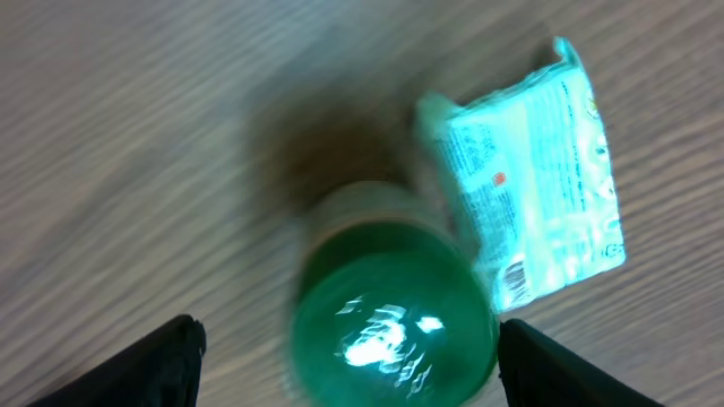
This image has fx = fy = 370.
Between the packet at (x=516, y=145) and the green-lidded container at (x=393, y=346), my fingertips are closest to the green-lidded container.
